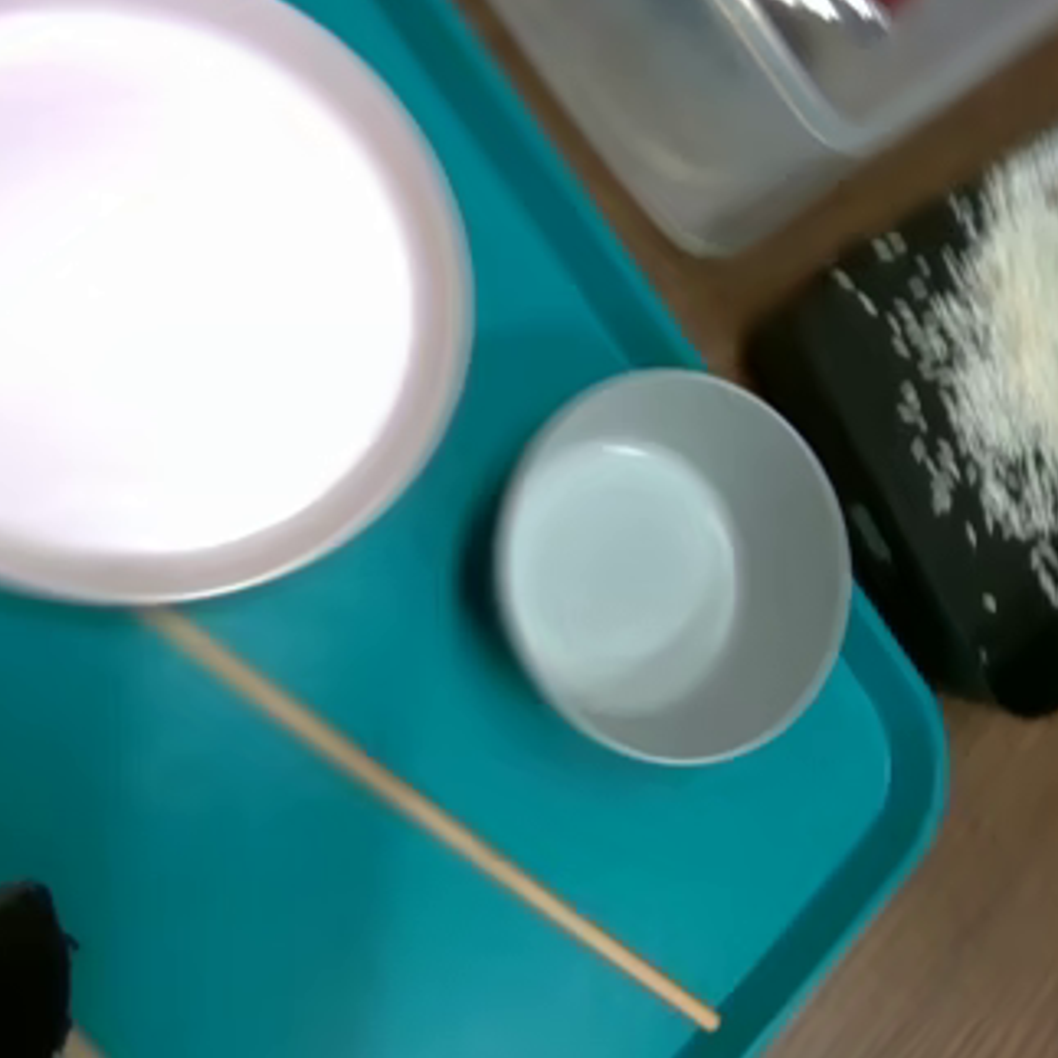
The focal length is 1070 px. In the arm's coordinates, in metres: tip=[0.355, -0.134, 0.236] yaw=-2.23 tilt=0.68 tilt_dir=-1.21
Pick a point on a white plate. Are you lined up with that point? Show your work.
White plate: at (99, 286)
Where the gripper would land, going straight down: (258, 754)
Offset right in the image ≈ -0.051 m
Offset up in the image ≈ 0.134 m
Image right, in the arm's axes = (cos(yaw), sin(yaw)) = (cos(-2.23), sin(-2.23)) = (-0.612, -0.790)
Image up, in the arm's axes = (-sin(yaw), cos(yaw)) = (0.790, -0.612)
Move = offset right · image right + offset up · image up = -0.051 · (-0.612, -0.790) + 0.134 · (0.790, -0.612) = (0.137, -0.042) m
Target = tip + move = (0.355, -0.134) + (0.137, -0.042) = (0.492, -0.176) m
Distance to move = √(0.137² + (-0.042)²) = 0.143 m
Lined up (within 0.02 m)? 0.143 ≥ 0.02, so no
